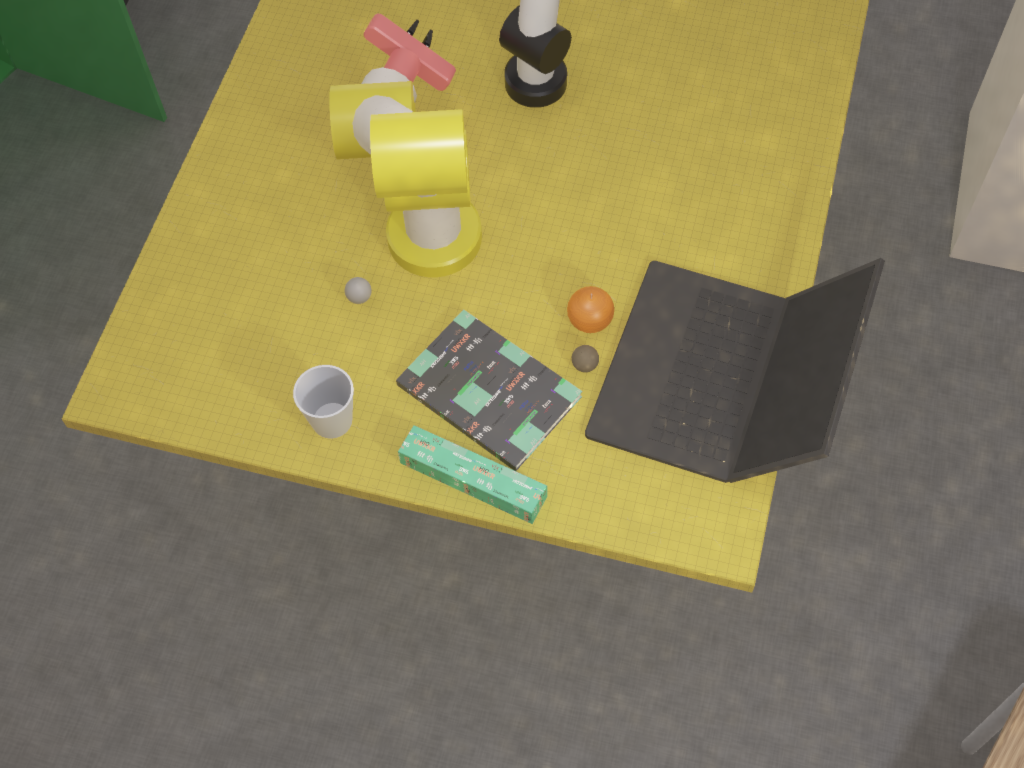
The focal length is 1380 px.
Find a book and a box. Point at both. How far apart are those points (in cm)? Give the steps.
Book: pixel (489, 389), depth ≈ 196.6 cm
Box: pixel (473, 474), depth ≈ 187.8 cm
Difference across the image ≈ 11.7 cm
Depth difference = 196.6 − 187.8 = 8.8 cm
Distance = √(difference across the image² + depth difference²) = √(11.7² + 8.8²) = 14.6 cm
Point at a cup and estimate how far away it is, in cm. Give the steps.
Pixel: (325, 400)
Edges: (323, 365), (323, 436)
Apparent span = 436 − 365 = 71 px
Physical span ≈ 9.9 cm
Distance from the camera = focal length × physical span / apparent span = 1380 × 9.9 / 71 = 192.4 cm
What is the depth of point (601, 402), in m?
1.957
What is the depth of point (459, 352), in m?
1.997
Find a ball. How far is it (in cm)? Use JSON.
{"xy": [585, 358], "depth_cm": 196.3}
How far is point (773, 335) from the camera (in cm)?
200.3
